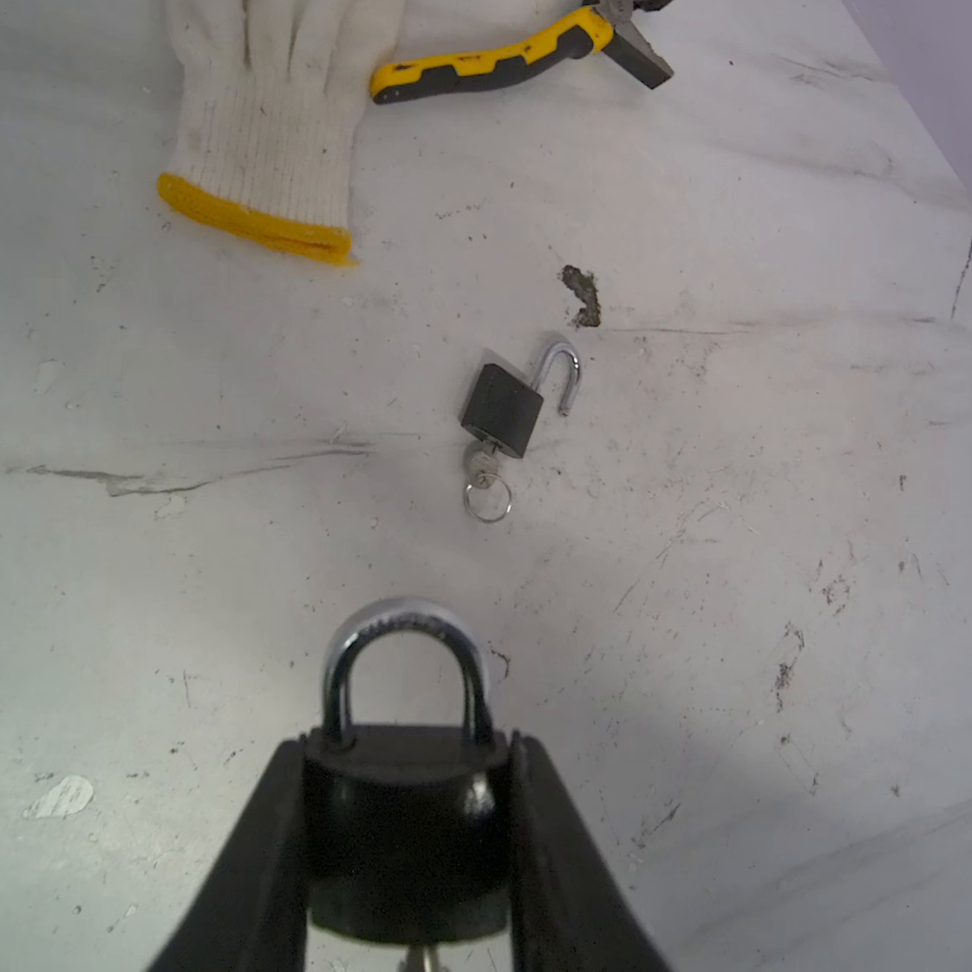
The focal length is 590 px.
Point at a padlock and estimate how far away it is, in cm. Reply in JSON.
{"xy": [405, 789], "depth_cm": 8.0}
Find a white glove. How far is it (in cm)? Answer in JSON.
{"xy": [283, 5], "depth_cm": 20.5}
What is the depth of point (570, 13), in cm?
26.1
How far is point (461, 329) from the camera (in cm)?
25.6
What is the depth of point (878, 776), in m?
0.397
